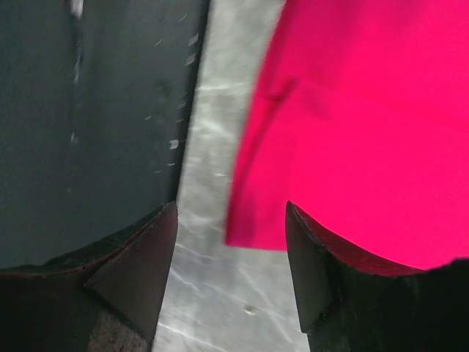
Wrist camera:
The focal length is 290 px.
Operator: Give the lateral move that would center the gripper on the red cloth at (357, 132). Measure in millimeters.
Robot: Right: 84 millimeters.
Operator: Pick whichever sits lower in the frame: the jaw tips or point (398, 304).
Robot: Point (398, 304).
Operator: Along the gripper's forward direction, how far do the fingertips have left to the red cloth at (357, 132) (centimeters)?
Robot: ~6.6 centimeters.
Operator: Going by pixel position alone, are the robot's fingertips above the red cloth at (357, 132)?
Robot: No.
